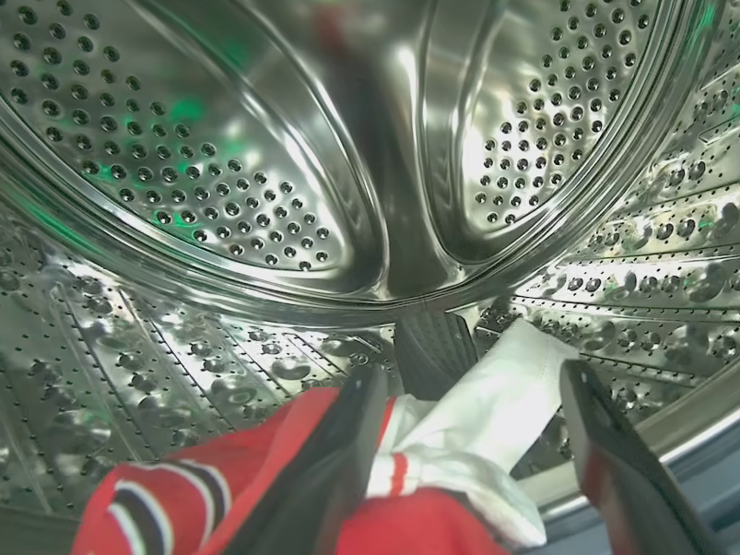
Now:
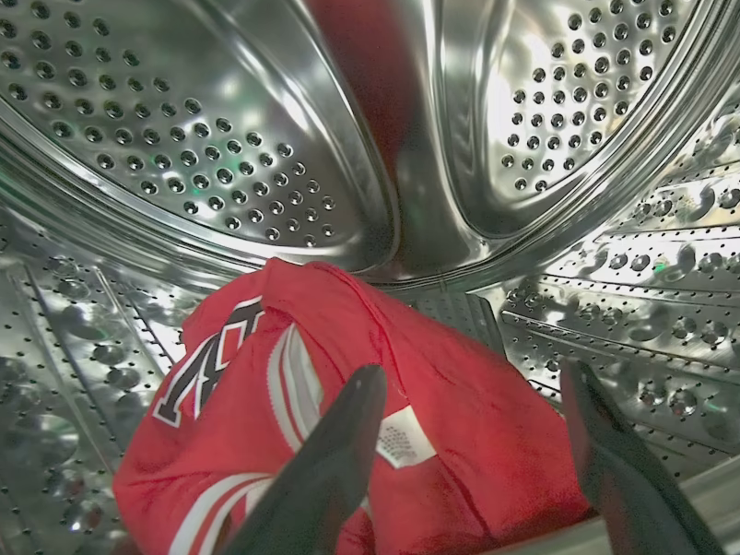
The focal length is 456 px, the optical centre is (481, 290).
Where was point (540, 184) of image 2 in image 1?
[509, 218]
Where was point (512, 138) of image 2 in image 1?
[484, 179]
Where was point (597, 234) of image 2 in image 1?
[559, 260]
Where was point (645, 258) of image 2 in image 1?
[597, 281]
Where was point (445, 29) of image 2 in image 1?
[426, 90]
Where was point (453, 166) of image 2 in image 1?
[434, 201]
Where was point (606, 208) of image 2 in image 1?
[567, 238]
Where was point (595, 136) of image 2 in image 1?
[555, 178]
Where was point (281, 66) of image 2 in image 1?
[286, 117]
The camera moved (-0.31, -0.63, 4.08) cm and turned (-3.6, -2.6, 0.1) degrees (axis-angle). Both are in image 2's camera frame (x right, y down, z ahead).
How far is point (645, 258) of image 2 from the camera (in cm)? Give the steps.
Same point in image 1: (597, 281)
Lens distortion: small
Corrected for the turn = (597, 281) rotated by (3.6, 2.6, -0.1) degrees = (620, 252)
Shift in x = 620 - 645 = -25 px
Pixels from centre = 620 - 481 = 139 px
Depth = (focal length × move right - pixels from centre × move ahead) / shift = (456 × (-0.31) - 139 × 4.08) / (-25) = (-141.36 - 567.12) / (-25) = -708.48 / (-25) = 28.3 cm
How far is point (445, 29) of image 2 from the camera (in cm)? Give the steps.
Same point in image 1: (426, 90)
Lens distortion: small
Corrected for the turn = (426, 90) rotated by (3.6, 2.6, -0.1) degrees = (445, 56)
Shift in y = 56 - 29 = 27 px
Pixels from centre = 56 - 290 = -234 px
Depth = (focal length × move down - pixels from centre × move ahead) / shift = (456 × (-0.63) - (-234) × 4.08) / 27 = (-287.28 - (-954.72)) / 27 = 667.44 / 27 = 24.7 cm
